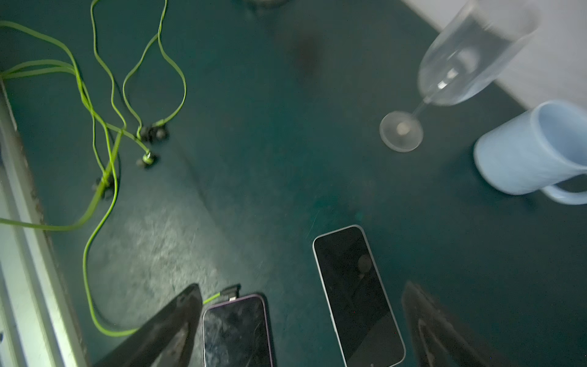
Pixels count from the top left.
Question: For the plugged earphones seen at (231, 291), what's the left/right correction for the gripper? Answer in inches. Answer in JSON. Positive means left.
Answer: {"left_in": 3.3}

Question: Still short of the plugged earphones seen at (231, 291) after the jaws advance 3 in straight ahead? Answer in JSON.
Answer: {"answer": true}

